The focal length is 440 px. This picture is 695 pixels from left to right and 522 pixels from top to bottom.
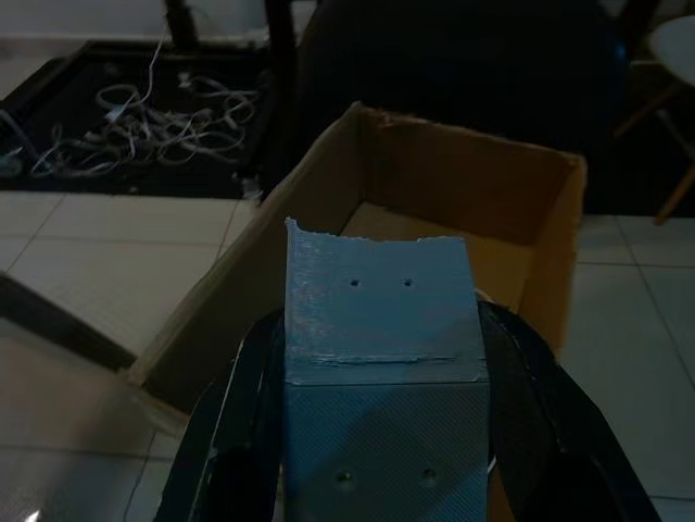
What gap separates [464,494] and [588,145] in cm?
58.3

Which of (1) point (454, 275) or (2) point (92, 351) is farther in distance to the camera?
(2) point (92, 351)

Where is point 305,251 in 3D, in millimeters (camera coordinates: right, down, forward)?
(-10, -1, 102)

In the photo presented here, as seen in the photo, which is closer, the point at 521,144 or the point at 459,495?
the point at 459,495

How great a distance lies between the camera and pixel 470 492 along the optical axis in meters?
0.089

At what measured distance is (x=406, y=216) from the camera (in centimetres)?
72.6

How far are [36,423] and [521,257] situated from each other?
102.6cm

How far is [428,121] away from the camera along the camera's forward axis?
60.2cm

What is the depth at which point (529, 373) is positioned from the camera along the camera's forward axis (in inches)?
2.97

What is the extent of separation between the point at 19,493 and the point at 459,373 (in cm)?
109.5

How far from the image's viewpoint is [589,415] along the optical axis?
6.9cm

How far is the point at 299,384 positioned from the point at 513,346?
0.134 feet

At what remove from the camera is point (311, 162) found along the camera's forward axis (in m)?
0.542

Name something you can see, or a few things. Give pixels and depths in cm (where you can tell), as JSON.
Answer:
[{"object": "blue-grey block", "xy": [379, 315], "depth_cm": 9.2}, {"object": "box", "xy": [456, 197]}]

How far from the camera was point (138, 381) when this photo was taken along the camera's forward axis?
0.354m

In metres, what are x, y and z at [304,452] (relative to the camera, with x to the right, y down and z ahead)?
(-0.008, 0.037, 0.083)

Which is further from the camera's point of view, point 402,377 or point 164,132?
point 164,132

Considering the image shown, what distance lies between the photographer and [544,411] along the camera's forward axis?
0.069m
